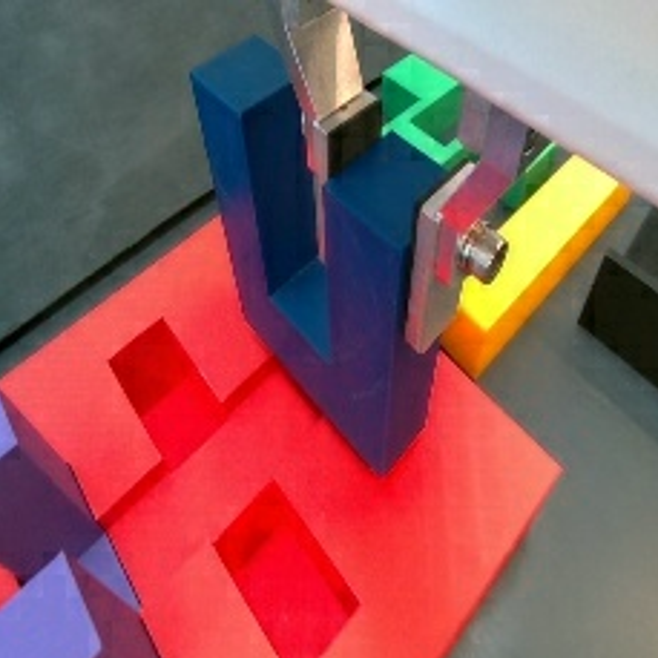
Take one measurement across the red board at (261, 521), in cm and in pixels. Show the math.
True size ≈ 23.9 cm
Opposite edges: (25, 365), (450, 645)
Apparent size = √((450 − 25)² + (645 − 365)²) = 509 px
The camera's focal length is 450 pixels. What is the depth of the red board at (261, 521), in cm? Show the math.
Depth = focal length × true size ÷ apparent size = 450 × 23.9 ÷ 509 = 21.1 cm
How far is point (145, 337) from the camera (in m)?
0.252
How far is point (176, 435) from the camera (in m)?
0.270
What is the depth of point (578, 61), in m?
0.061
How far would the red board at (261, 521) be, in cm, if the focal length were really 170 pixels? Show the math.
Depth = focal length × true size ÷ apparent size = 170 × 23.9 ÷ 509 = 8.0 cm
